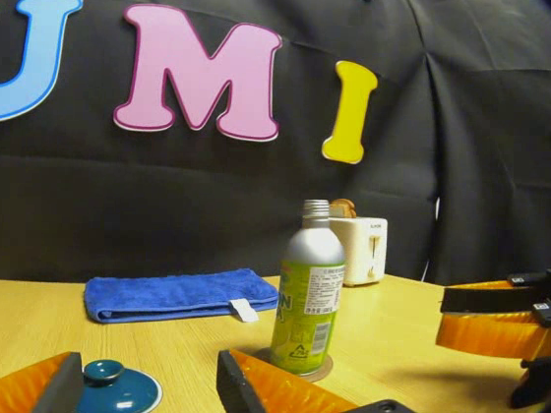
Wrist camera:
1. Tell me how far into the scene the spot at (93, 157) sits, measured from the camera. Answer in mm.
521 millimeters
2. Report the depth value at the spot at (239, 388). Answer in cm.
10.6 centimeters
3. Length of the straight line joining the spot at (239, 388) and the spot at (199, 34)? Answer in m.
0.738 meters
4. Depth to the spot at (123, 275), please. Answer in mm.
580 millimeters
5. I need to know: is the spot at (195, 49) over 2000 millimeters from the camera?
No
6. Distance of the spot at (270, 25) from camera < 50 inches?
Yes
